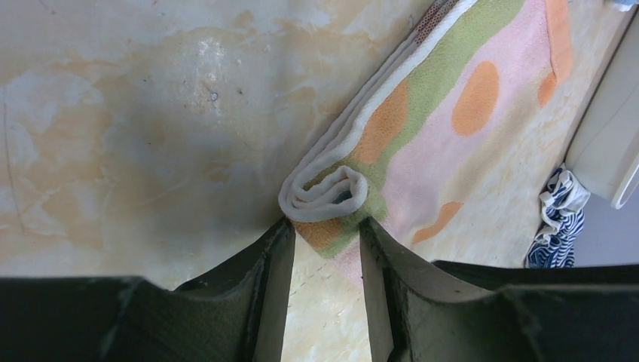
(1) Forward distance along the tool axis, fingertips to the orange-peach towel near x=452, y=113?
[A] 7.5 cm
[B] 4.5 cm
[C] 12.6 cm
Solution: A
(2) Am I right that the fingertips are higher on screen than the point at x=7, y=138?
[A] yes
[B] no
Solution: B
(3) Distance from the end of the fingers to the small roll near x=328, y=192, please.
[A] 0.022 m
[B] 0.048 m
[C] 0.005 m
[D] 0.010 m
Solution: A
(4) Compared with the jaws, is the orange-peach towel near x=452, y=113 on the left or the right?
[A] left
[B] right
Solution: B
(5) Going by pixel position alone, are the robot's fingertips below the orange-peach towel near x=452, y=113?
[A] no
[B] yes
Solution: B
